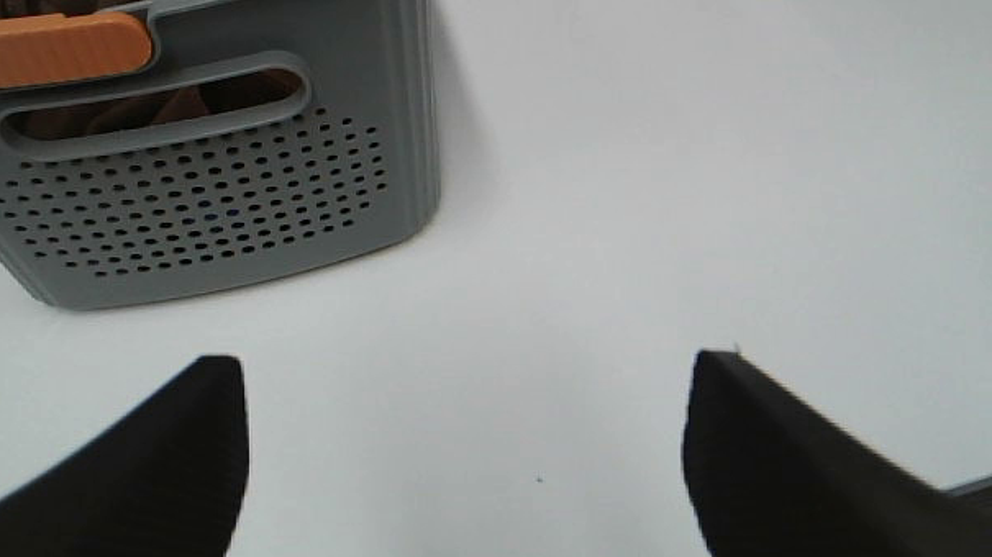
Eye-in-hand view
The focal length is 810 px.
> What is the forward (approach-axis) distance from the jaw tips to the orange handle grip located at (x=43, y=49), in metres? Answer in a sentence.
The gripper's remaining advance to be level with the orange handle grip located at (x=43, y=49) is 0.184 m.
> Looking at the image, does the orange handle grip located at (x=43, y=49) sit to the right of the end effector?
No
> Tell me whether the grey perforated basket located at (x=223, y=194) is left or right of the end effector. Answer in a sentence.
To line up with the grey perforated basket located at (x=223, y=194), the gripper must shift left.
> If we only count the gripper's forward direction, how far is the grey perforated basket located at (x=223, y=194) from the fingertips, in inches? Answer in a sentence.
For the fingertips to be even with the grey perforated basket located at (x=223, y=194), the arm must advance 10.0 in.
